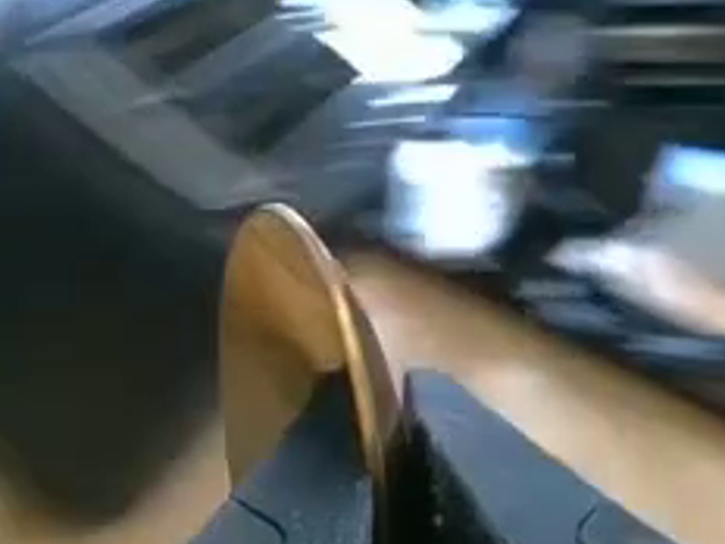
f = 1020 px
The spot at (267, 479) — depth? 0.077 m
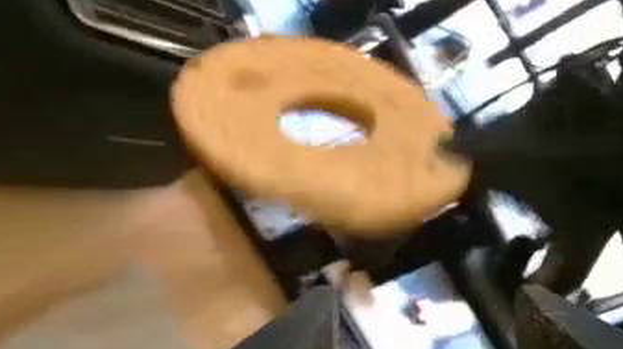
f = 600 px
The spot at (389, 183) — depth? 0.203 m
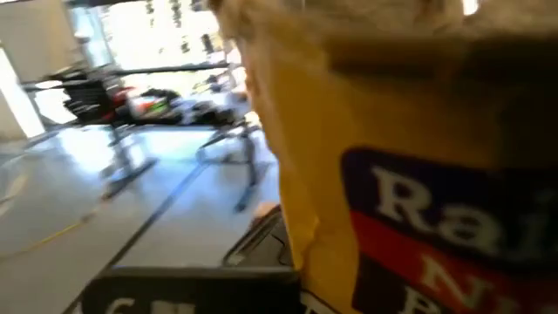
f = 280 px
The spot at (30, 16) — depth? 3.347 m
